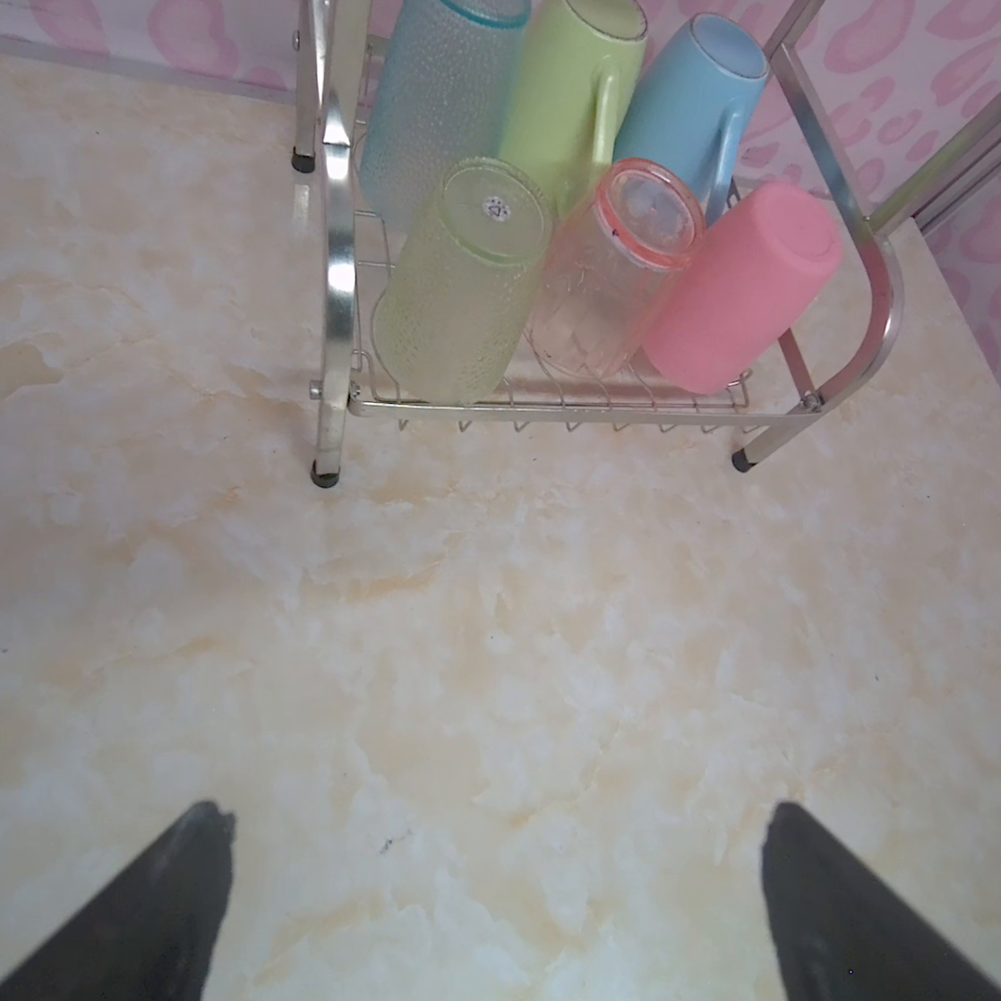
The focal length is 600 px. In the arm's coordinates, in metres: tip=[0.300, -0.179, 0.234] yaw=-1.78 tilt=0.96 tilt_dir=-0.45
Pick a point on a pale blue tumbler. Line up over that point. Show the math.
Pale blue tumbler: at (443, 81)
Spot straight below the gripper: (328, 823)
Gap right in the picture ≈ 0.005 m
Gap up in the picture ≈ 0.304 m
Picture right, in the arm's axes = (cos(yaw), sin(yaw)) = (cos(-1.78), sin(-1.78)) = (-0.208, -0.978)
Picture up, in the arm's axes = (-sin(yaw), cos(yaw)) = (0.978, -0.208)
Move = gap right × picture right + gap up × picture up = 0.005 × (-0.208, -0.978) + 0.304 × (0.978, -0.208) = (0.296, -0.068) m
New position = tip + move = (0.300, -0.179) + (0.296, -0.068) = (0.596, -0.247) m
Length of the move = √(0.296² + (-0.068)²) = 0.304 m
Lined up before the move (within 0.02 m)? 0.304 ≥ 0.02, so no
